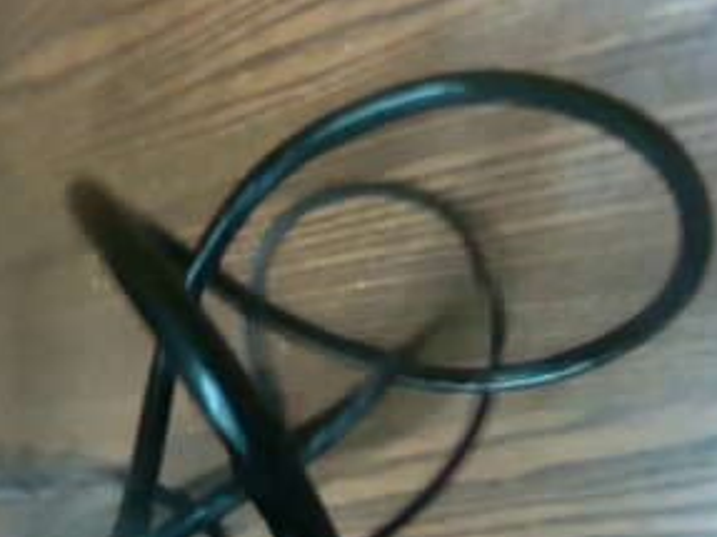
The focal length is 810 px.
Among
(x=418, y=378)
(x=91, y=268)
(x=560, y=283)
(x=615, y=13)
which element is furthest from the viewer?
(x=91, y=268)

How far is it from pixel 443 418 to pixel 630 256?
79 mm

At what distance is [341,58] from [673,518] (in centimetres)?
15.8

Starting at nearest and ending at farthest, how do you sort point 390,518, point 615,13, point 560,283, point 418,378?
1. point 615,13
2. point 560,283
3. point 418,378
4. point 390,518

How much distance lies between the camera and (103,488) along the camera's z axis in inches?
14.42

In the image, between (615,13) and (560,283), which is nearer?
(615,13)

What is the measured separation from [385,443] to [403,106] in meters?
0.110

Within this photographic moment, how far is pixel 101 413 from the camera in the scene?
35.2 cm

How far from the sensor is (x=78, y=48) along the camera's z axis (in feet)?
0.980

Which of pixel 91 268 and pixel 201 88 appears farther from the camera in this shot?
pixel 91 268

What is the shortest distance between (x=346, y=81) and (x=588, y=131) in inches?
2.86

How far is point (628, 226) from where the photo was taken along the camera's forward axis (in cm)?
20.9

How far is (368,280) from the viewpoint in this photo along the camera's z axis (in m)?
0.256

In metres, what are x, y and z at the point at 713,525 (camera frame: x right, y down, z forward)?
(0.093, 0.068, 0.217)

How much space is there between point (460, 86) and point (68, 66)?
163mm

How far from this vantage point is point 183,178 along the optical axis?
0.287 meters

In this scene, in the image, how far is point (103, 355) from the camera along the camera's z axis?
33.9 centimetres

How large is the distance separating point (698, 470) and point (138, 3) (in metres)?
0.226

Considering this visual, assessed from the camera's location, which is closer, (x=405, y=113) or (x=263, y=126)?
(x=405, y=113)

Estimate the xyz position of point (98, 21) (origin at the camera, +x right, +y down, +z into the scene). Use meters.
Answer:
(-0.094, -0.089, 0.289)

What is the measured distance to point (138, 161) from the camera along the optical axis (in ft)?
0.974

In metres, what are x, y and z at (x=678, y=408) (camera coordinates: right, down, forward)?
(0.082, 0.036, 0.214)

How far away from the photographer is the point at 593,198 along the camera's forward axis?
0.694 ft
